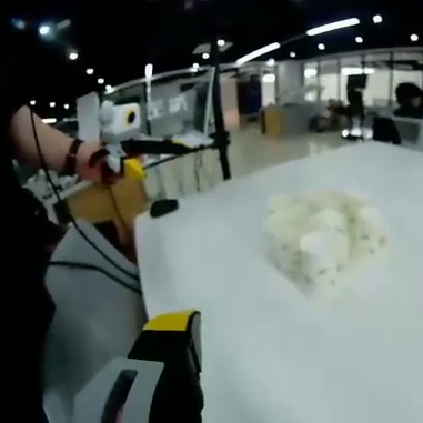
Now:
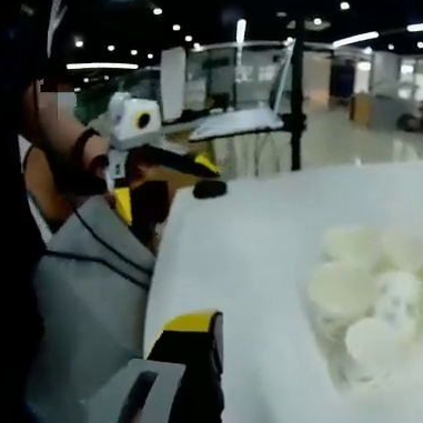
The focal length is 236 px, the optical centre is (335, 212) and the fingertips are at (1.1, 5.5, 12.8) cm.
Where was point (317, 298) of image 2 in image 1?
[273, 234]
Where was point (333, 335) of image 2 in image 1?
[293, 262]
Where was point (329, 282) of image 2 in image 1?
[280, 224]
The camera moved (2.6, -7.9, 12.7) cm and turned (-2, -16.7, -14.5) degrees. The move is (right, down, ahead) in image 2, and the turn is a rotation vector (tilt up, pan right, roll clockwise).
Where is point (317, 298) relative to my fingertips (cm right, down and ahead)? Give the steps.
In image 1: (273, 234)
Lens distortion: too large to triangulate
Depth by eye ≈ 22.8 cm
Right of the camera ≈ -1.8 cm
Down from the camera ≈ 8.8 cm
Offset = (right, down, depth) − fingertips = (-1.8, 8.8, 22.8) − (1.1, 5.5, 12.8) = (-2.9, 3.3, 10.0) cm
If I closed now, would that point be between the fingertips? no
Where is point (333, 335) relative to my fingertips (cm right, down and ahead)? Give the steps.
In image 1: (293, 262)
Lens distortion: too large to triangulate
Depth by eye ≈ 24.6 cm
Right of the camera ≈ -0.2 cm
Down from the camera ≈ 14.2 cm
Offset = (right, down, depth) − fingertips = (-0.2, 14.2, 24.6) − (1.1, 5.5, 12.8) = (-1.3, 8.7, 11.8) cm
If I closed now, would that point be between the fingertips? no
